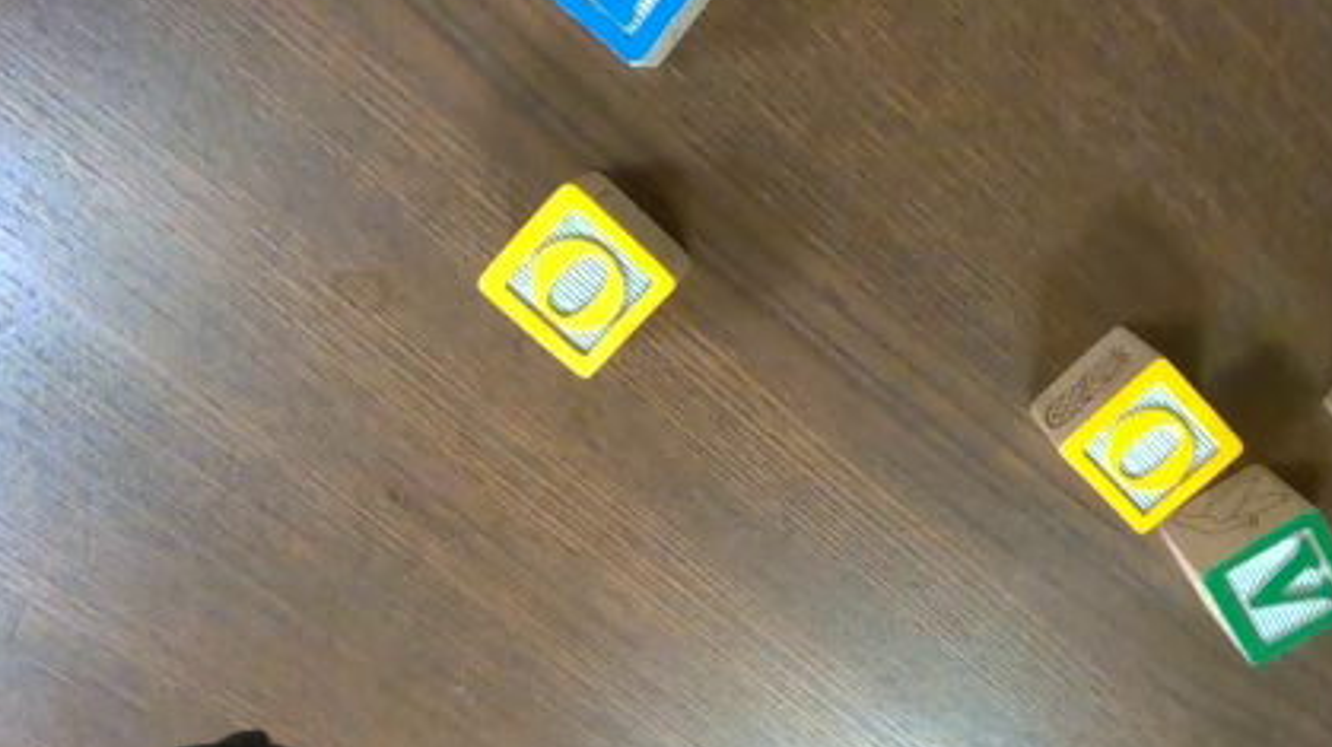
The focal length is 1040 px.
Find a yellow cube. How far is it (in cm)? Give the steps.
Pixel: (589, 271)
Endpoints: (529, 220), (638, 322)
Apparent size = √((638 − 529)² + (322 − 220)²) = 149 px
Physical size ≈ 3.0 cm
Distance from the camera = focal length × physical size / apparent size = 1040 × 3.0 / 149 = 20.9 cm
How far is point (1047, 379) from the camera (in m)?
0.25
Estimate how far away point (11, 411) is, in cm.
25.3
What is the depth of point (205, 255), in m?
0.24
